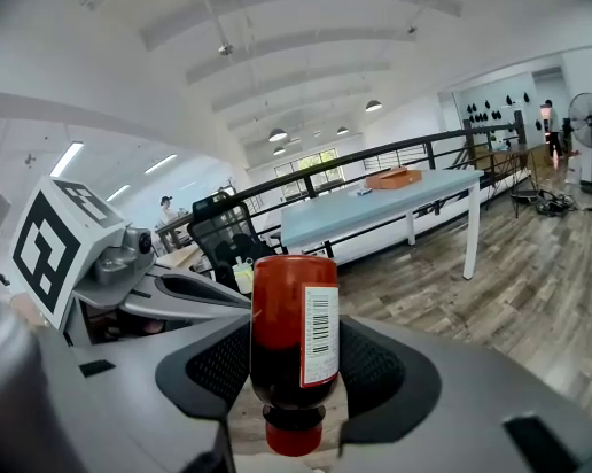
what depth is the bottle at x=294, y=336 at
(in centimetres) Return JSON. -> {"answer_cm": 8.5}
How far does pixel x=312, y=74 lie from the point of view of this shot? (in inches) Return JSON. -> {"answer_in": 130.3}
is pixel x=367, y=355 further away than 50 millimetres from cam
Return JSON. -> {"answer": true}
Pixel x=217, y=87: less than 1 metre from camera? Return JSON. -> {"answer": false}
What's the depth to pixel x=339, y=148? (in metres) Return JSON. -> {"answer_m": 5.718}
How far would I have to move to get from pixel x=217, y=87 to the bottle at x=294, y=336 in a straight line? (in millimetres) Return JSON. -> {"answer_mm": 4757}
